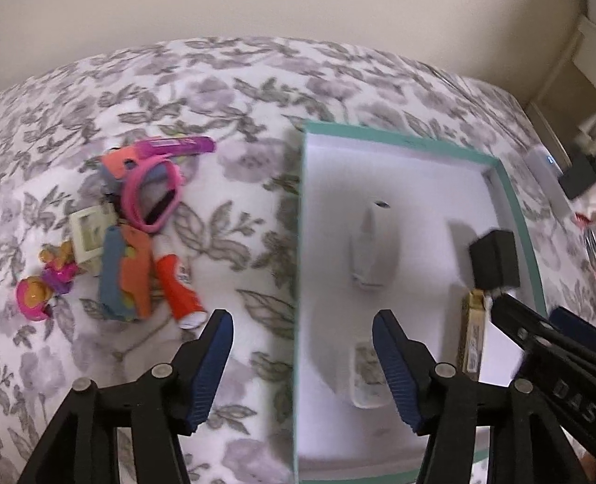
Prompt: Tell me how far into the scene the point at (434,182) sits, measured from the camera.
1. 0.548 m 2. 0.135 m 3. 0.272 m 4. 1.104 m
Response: 3

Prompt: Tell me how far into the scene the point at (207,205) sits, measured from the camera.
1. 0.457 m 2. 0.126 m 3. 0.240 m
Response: 3

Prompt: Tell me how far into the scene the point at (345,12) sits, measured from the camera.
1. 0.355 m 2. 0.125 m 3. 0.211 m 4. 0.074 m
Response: 1

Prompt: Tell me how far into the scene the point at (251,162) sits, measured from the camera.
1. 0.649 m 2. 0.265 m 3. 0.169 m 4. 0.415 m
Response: 2

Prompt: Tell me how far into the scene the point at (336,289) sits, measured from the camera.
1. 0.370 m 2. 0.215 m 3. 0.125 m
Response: 2

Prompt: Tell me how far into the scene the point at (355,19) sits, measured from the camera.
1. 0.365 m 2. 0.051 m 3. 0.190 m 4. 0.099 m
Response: 1

